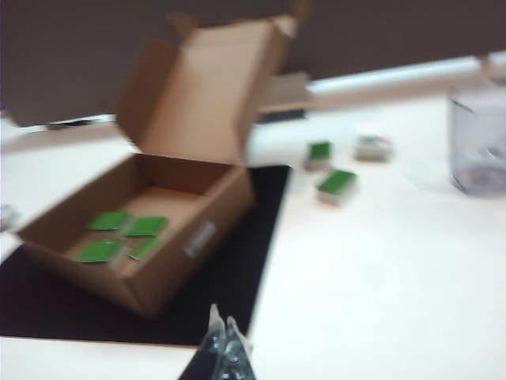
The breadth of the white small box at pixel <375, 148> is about 5cm.
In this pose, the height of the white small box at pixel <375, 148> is 2cm.
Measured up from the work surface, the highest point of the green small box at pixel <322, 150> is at 2cm.
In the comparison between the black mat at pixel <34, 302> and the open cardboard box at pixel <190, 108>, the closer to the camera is the black mat.
